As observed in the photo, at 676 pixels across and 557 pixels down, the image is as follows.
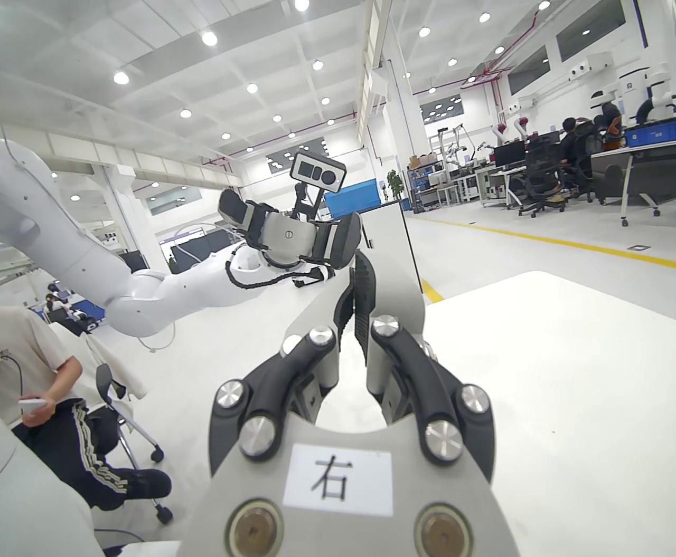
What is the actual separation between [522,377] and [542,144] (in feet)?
14.029

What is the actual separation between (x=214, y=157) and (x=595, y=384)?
7539mm

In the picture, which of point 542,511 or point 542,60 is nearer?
point 542,511

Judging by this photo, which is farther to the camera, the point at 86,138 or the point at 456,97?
the point at 456,97

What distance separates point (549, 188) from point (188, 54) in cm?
545.1

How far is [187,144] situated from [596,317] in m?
6.851

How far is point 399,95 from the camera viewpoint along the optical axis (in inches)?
189.57

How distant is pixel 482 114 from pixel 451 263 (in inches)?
223.17

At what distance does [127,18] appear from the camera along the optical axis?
248.2cm

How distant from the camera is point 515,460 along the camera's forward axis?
22.2 cm

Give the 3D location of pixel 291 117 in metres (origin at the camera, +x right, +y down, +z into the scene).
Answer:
(-1.168, -3.457, 5.911)

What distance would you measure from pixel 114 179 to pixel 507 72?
30.229ft

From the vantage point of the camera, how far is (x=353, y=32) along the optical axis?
4.064m

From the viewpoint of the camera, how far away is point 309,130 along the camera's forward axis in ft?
21.240

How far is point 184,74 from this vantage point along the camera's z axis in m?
3.653

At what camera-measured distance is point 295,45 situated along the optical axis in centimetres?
390.3

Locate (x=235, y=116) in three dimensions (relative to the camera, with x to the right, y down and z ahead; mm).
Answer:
(-2210, -3081, 5152)

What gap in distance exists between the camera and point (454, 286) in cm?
227.5

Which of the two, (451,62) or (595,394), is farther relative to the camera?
(451,62)

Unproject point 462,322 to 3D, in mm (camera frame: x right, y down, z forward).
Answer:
(229, 112, 467)

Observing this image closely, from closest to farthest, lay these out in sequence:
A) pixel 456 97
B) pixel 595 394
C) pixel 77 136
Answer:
pixel 595 394, pixel 77 136, pixel 456 97

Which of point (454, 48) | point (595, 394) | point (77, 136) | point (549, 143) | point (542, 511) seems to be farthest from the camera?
point (454, 48)

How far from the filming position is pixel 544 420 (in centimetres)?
24.7
